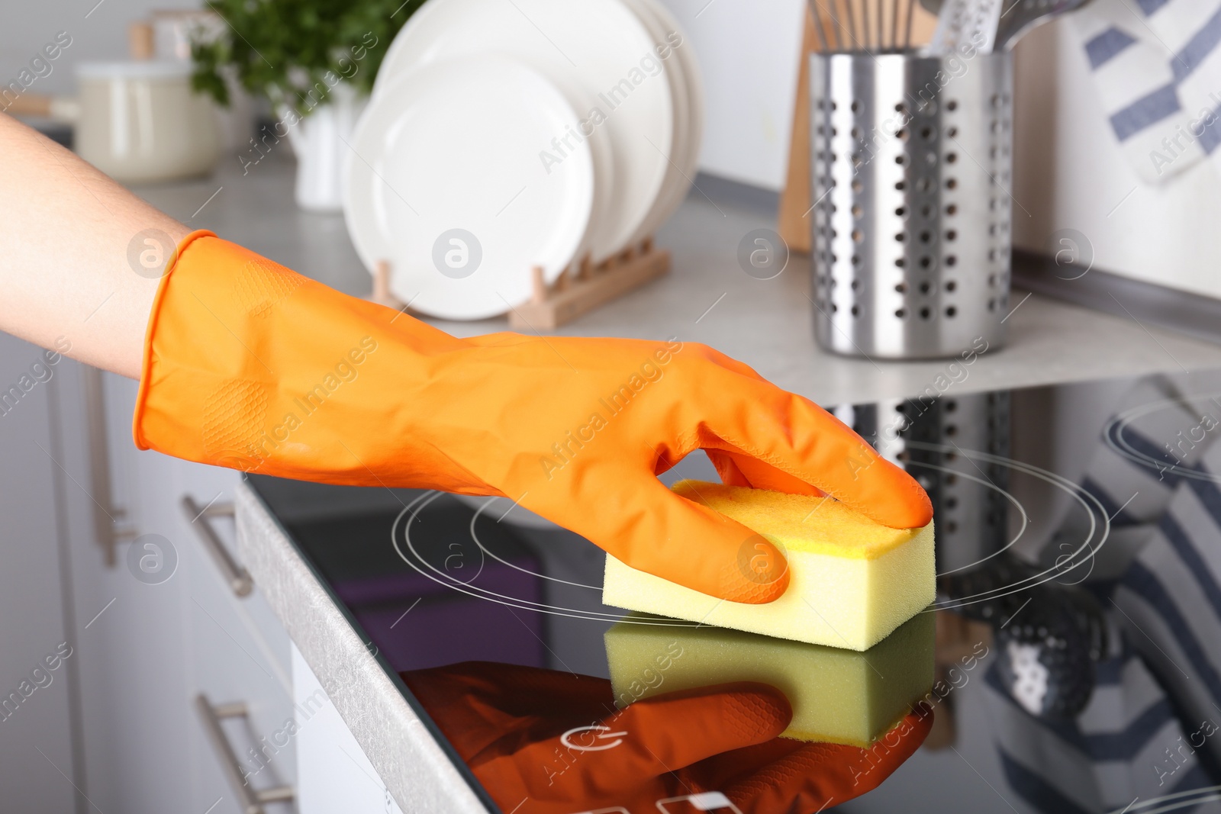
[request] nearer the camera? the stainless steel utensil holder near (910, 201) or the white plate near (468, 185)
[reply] stainless steel utensil holder
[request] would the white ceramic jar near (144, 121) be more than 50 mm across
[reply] Yep
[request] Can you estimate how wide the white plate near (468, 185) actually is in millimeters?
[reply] 157
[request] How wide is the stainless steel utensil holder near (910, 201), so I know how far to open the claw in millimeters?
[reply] 101
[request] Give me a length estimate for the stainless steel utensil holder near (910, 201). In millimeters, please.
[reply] 157
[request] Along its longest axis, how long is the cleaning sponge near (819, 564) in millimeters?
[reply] 114
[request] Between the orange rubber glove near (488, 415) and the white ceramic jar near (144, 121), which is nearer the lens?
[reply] orange rubber glove
